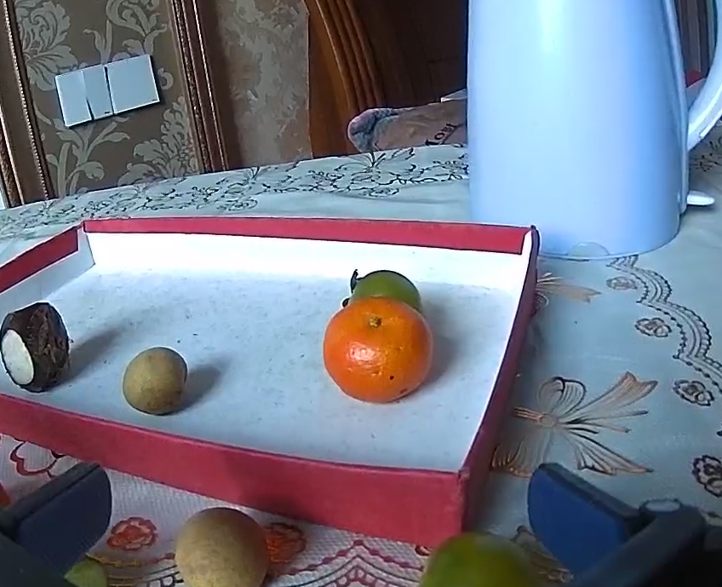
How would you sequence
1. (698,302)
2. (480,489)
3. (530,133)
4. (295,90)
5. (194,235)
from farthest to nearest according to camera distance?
1. (295,90)
2. (194,235)
3. (530,133)
4. (698,302)
5. (480,489)

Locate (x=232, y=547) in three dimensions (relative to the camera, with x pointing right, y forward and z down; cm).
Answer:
(-3.6, 16.7, 7.2)

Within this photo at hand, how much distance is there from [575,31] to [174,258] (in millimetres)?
291

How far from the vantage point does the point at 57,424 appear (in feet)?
0.733

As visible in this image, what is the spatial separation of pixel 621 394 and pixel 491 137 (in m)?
0.206

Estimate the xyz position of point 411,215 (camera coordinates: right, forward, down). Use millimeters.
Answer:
(38, 470, -58)

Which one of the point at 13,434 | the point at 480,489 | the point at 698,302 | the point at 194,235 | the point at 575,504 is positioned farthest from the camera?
the point at 194,235

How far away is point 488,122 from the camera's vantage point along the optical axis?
15.43 inches

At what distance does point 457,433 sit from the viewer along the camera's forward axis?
0.770 ft

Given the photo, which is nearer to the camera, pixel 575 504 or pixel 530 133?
pixel 575 504

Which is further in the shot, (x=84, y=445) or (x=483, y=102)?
(x=483, y=102)

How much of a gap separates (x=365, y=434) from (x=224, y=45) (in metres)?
1.090

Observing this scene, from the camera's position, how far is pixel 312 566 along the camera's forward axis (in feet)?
0.602

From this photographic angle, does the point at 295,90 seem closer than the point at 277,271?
No

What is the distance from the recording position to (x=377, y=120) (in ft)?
3.943

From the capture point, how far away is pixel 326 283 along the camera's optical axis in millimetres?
362

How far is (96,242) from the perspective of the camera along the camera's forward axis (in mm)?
430

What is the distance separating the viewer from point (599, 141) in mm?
353

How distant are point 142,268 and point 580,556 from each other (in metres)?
0.374

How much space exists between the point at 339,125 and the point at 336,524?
112.5 cm

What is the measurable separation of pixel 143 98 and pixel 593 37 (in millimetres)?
874

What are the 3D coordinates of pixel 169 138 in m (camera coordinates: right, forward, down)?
(-0.338, 1.077, -0.279)

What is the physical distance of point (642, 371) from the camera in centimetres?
25.5
